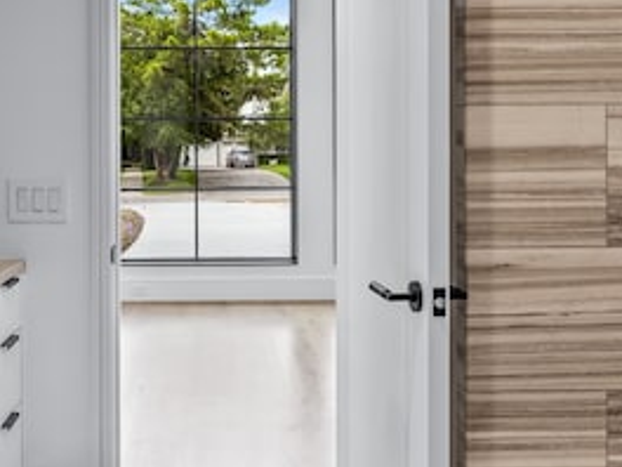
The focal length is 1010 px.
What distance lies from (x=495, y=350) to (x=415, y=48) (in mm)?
620

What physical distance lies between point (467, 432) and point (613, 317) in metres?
0.37

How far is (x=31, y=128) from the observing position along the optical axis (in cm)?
276

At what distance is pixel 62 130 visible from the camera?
2762 mm

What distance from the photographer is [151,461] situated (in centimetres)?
389

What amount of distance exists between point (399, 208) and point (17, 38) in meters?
1.25

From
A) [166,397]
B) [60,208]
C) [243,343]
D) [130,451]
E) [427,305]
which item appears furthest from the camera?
[243,343]

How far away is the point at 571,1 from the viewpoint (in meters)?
2.01

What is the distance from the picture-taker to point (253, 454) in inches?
157

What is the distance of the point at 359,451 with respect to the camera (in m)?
2.62

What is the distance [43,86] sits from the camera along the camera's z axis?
2742 millimetres

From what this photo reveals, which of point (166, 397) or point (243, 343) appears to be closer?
point (166, 397)

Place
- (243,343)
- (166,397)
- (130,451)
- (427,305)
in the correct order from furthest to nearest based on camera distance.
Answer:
(243,343), (166,397), (130,451), (427,305)

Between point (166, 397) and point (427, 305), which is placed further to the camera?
point (166, 397)

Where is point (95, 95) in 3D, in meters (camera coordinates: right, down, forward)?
(-0.60, -0.38, 2.74)

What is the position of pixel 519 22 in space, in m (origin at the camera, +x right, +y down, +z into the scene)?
(0.41, -0.42, 2.01)

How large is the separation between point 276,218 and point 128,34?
1893 millimetres

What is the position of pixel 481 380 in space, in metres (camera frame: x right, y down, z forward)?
(0.34, 0.29, 2.06)

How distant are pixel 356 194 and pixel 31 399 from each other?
107cm

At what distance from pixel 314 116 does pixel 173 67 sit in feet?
3.93

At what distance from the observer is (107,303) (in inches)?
110

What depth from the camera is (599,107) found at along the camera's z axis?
6.68 feet

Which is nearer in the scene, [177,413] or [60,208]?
[60,208]
